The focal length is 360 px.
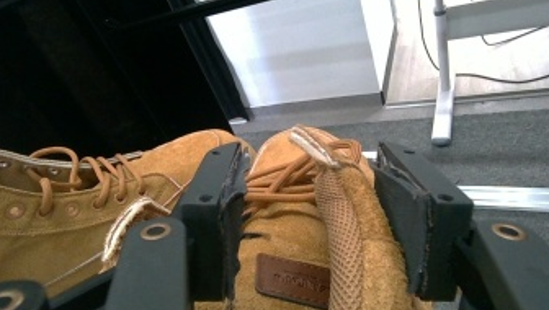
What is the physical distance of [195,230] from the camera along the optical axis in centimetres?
7.7

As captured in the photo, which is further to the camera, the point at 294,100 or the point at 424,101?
the point at 294,100

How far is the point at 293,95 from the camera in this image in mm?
1845

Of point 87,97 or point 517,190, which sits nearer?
point 517,190

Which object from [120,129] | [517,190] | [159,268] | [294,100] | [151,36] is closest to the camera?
[159,268]

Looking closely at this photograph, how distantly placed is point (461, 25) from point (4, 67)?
5.350ft

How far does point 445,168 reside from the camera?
50.82 inches

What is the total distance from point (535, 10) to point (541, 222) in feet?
2.618

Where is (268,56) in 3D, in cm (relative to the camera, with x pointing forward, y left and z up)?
(171.8, 2.7, 48.0)

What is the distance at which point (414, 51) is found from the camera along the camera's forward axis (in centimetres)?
194.9

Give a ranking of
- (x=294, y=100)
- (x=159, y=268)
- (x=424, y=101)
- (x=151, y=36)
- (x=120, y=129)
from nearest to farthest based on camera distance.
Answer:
(x=159, y=268), (x=151, y=36), (x=120, y=129), (x=424, y=101), (x=294, y=100)

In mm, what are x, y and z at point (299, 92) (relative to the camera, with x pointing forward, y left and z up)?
(1819, -131, 323)

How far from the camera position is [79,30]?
4.153 feet

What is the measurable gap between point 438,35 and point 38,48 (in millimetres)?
1481

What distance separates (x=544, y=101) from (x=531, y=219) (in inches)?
23.49

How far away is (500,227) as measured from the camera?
0.071m

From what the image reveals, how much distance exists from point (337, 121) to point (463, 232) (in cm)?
167.7

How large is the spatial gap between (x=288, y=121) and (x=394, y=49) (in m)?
0.764

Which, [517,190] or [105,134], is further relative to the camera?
[105,134]

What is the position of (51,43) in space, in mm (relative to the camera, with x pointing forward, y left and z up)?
(1205, 759, 382)

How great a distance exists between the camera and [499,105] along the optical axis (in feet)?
4.699

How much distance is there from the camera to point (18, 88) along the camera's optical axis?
1142mm

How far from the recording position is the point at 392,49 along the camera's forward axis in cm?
198.0
